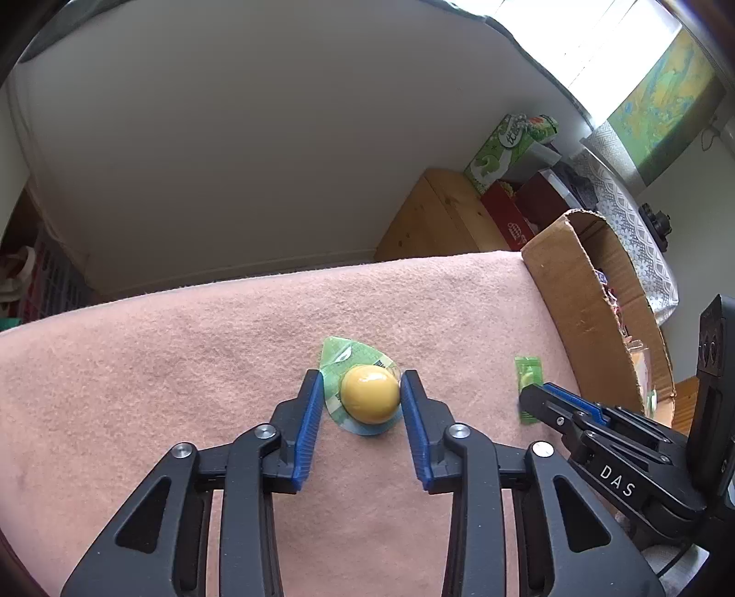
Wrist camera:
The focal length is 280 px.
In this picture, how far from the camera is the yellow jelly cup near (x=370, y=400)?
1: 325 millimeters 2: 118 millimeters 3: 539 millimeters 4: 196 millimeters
2
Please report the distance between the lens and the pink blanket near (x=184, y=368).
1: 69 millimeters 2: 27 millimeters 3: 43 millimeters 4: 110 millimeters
4
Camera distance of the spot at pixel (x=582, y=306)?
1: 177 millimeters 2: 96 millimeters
1
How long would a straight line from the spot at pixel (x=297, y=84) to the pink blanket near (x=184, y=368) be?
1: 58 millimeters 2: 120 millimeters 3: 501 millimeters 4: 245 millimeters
3
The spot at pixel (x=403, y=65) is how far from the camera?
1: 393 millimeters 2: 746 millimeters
1
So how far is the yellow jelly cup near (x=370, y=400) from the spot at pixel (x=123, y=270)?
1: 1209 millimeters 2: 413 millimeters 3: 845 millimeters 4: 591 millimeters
3
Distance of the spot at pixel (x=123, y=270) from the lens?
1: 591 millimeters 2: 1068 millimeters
1
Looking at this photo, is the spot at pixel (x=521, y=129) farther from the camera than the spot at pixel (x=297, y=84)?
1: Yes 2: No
1
